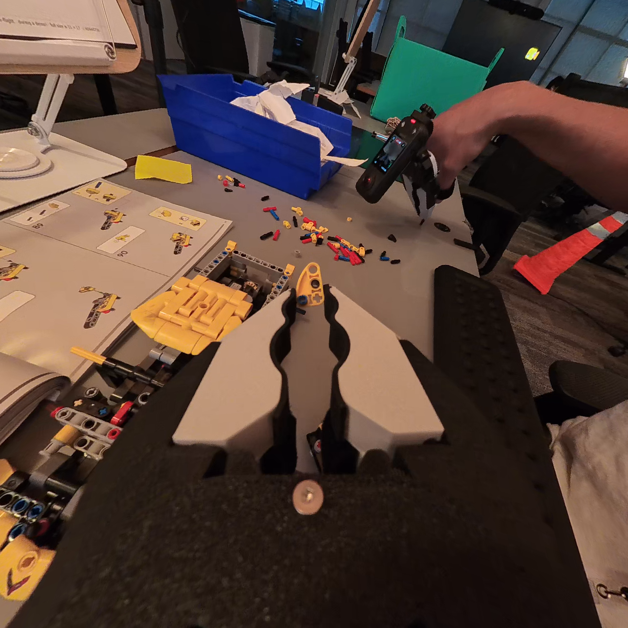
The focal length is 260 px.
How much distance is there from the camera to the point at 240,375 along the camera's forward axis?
8.0 cm

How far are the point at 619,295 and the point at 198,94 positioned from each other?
3.365 meters

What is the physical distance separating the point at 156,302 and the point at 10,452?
0.119 metres

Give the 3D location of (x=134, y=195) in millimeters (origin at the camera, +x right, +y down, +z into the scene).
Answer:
(-243, -162, 358)

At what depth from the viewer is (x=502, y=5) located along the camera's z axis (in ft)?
13.825

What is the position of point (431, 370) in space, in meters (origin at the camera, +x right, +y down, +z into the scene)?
(0.037, 0.018, 0.083)

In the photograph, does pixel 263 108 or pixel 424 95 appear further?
pixel 424 95

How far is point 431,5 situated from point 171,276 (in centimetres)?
747.3

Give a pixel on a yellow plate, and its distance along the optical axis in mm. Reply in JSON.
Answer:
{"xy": [310, 284], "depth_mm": 140}

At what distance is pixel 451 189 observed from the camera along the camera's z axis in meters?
0.433

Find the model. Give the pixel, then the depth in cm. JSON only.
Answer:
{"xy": [217, 299], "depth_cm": 19.1}

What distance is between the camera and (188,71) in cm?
101.8

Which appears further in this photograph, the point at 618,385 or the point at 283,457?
the point at 618,385

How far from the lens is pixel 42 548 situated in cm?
11.9

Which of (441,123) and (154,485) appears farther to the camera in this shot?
(441,123)

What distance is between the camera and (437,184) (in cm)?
39.2

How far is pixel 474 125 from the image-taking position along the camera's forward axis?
0.336 metres

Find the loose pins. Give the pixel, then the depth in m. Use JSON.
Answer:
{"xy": [326, 238], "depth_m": 0.405}

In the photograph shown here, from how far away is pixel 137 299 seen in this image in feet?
0.801

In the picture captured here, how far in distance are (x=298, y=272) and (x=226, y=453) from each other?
0.936 ft
